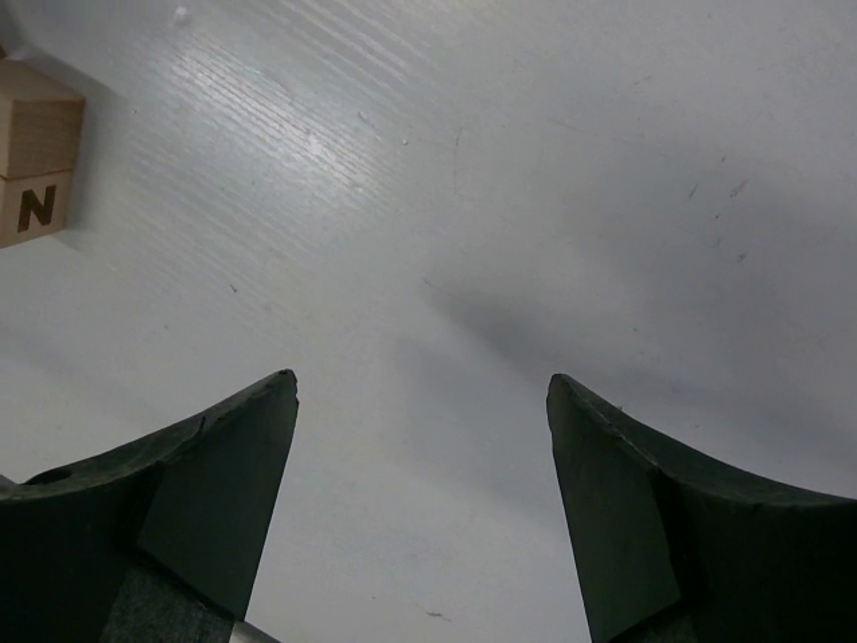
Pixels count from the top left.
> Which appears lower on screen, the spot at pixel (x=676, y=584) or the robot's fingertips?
the spot at pixel (x=676, y=584)
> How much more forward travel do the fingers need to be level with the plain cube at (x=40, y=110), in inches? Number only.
3.5
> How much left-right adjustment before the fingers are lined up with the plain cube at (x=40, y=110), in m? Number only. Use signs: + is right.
-0.134
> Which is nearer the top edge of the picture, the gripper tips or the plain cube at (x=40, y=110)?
the plain cube at (x=40, y=110)
